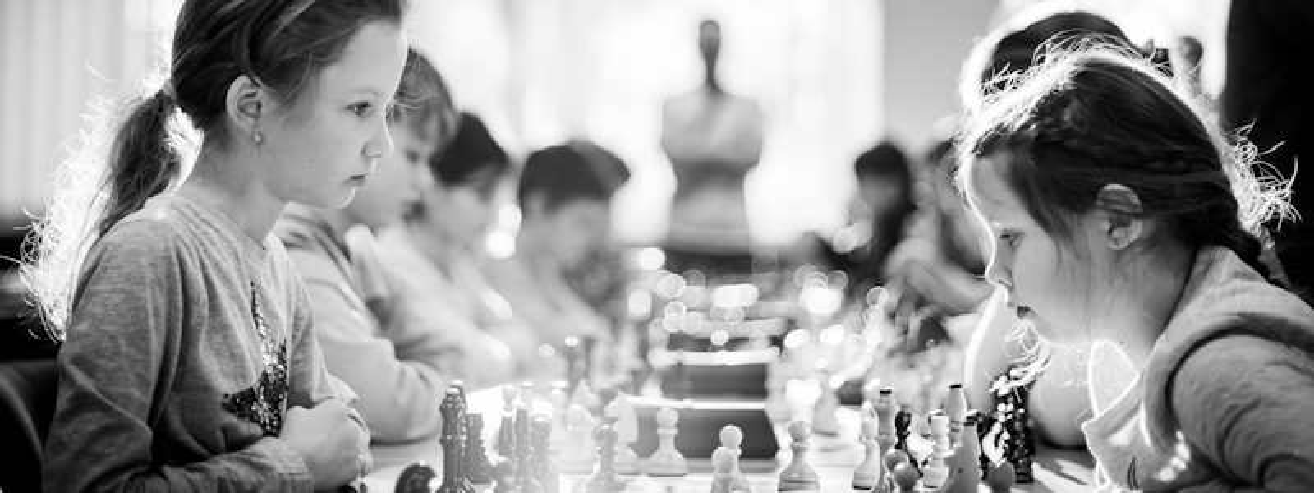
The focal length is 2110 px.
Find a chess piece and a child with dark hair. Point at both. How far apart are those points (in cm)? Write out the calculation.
Chess piece: pixel (1014, 424), depth ≈ 184.6 cm
Child with dark hair: pixel (370, 288), depth ≈ 253.7 cm
Difference across the image ≈ 66.6 cm
Depth difference = 253.7 - 184.6 = 69.1 cm
Distance = √(difference across the image² + depth difference²) = √(66.6² + 69.1²) = 96.0 cm
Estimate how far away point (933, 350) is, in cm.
237.3
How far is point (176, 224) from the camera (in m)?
1.654
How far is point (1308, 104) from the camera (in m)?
2.249
